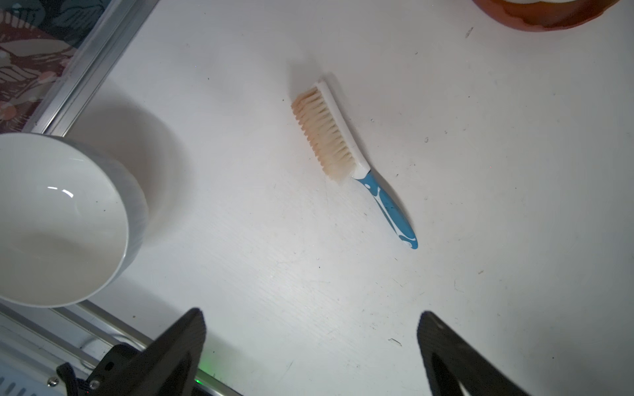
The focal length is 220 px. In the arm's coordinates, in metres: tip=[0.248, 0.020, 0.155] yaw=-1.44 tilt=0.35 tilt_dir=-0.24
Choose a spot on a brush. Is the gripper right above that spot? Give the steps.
Brush: pixel (315, 110)
Spot straight below the gripper: (294, 223)
Error right in the image ≈ 0.019 m
Error up in the image ≈ 0.103 m
Image right, in the arm's axes = (cos(yaw), sin(yaw)) = (cos(-1.44), sin(-1.44)) = (0.130, -0.991)
Image up, in the arm's axes = (-sin(yaw), cos(yaw)) = (0.991, 0.130)
Move = error right × image right + error up × image up = 0.019 × (0.130, -0.991) + 0.103 × (0.991, 0.130) = (0.105, -0.005) m
Goal = tip + move = (0.248, 0.020) + (0.105, -0.005) = (0.353, 0.015) m
Distance to move = √(0.105² + (-0.005)²) = 0.105 m
Lined up (within 0.02 m)? 0.105 ≥ 0.02, so no
